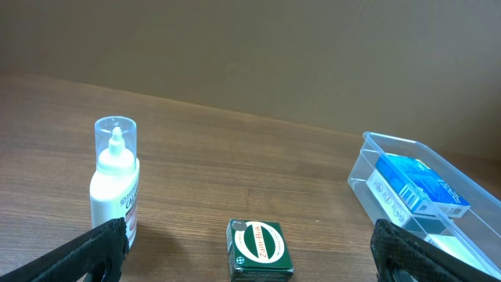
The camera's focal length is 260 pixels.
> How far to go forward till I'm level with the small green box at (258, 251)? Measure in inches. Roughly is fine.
4 inches.
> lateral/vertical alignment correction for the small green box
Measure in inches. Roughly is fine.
Right: 0 inches and down: 6 inches.
